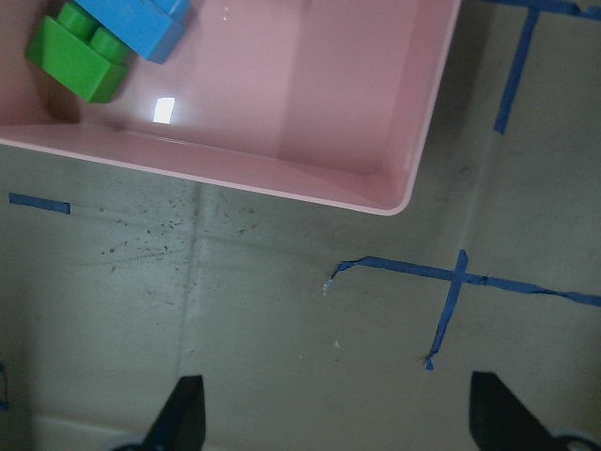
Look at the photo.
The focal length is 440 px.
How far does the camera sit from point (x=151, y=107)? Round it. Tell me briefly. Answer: Close to 0.38m.
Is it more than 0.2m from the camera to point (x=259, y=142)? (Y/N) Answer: Y
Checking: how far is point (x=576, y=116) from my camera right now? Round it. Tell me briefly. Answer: Somewhere near 0.37m.
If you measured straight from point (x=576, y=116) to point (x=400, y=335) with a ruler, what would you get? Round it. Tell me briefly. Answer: About 0.25m, straight-line.
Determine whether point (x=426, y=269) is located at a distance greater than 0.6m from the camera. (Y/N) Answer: N
